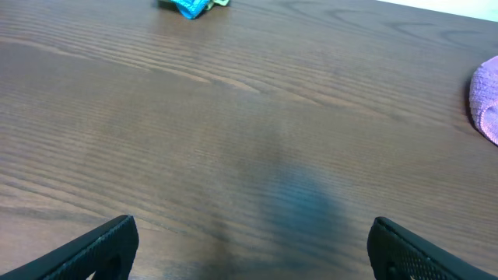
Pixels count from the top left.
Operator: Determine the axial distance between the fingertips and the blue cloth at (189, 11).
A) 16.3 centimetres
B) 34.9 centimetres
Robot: B
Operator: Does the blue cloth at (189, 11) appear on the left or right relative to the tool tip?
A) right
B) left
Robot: B
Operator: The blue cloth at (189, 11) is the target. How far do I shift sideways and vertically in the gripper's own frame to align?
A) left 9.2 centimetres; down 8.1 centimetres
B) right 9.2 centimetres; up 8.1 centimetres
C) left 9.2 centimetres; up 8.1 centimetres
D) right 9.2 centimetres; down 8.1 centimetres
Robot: C
